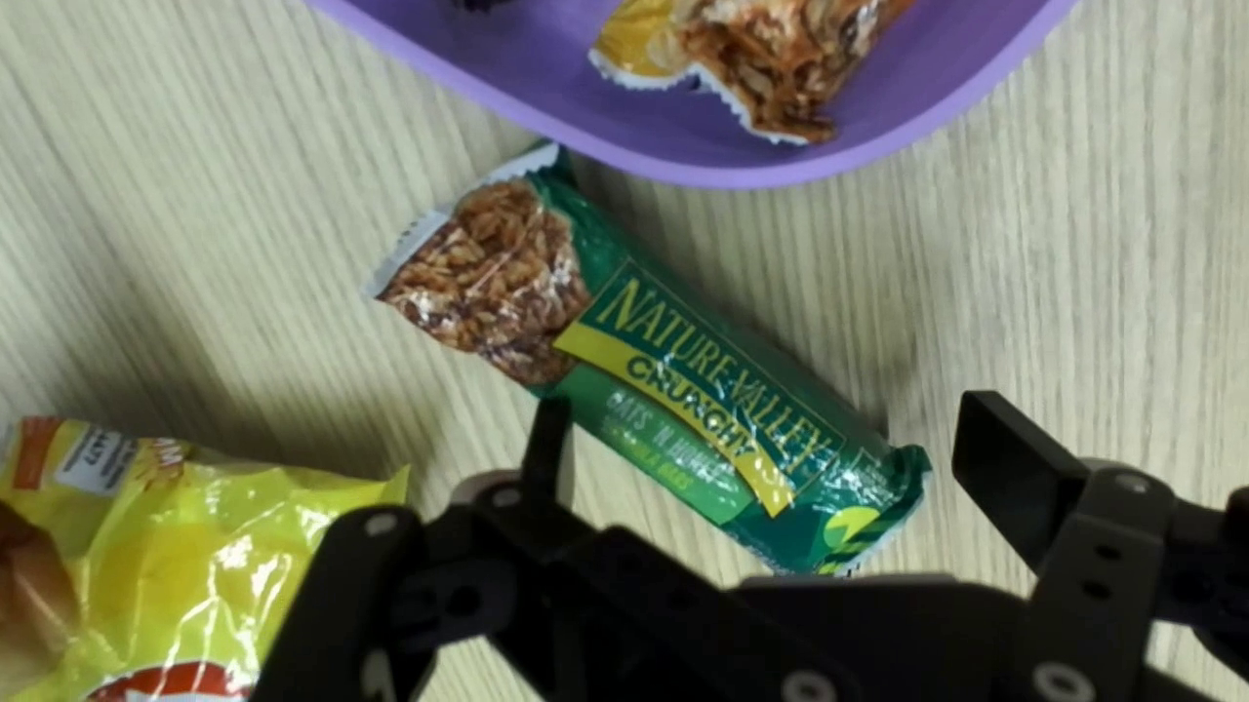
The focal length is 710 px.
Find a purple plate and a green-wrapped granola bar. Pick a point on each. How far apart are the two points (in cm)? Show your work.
Purple plate: at (504, 55), depth ≈ 13.3 cm
Green-wrapped granola bar: at (513, 274), depth ≈ 14.9 cm
Offset across the image ≈ 4.0 cm
Depth offset = 14.9 − 13.3 = 1.6 cm
Distance = √(offset across the image² + depth offset²) = √(4.0² + 1.6²) = 4.3 cm
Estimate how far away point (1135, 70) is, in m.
0.147
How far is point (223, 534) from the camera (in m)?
0.165
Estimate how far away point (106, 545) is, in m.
0.161
